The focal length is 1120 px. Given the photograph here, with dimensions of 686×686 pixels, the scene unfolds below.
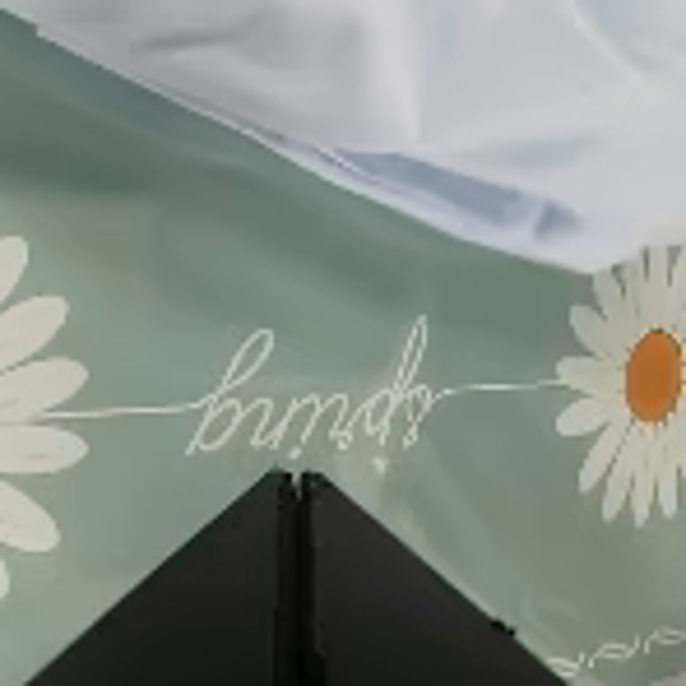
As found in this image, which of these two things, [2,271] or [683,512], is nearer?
[2,271]

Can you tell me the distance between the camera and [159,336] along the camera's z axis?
0.322m

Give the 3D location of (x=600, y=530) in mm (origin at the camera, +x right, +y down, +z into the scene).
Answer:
(104, 76, 451)

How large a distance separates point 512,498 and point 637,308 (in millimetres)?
99

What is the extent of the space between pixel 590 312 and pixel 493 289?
0.056 m

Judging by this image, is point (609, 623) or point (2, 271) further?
point (609, 623)

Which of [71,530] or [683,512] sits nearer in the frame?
[71,530]

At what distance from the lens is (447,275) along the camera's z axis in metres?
0.390

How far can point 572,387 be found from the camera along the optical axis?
0.435 metres

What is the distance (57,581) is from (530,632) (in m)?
0.200

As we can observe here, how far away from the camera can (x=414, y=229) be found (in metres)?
0.379

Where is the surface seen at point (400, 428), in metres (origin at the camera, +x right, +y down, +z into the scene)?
(0.020, 0.029, 0.382)

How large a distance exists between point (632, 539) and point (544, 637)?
0.061 metres

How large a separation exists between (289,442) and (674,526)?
8.26 inches

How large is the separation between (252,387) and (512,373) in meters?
0.115

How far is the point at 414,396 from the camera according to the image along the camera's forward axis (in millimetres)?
385

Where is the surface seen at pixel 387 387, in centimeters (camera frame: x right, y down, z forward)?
(1.5, 1.5, 37.7)

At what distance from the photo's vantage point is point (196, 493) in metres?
0.333

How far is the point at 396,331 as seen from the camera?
37.8 centimetres

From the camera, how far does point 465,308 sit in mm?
397

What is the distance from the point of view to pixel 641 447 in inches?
18.28
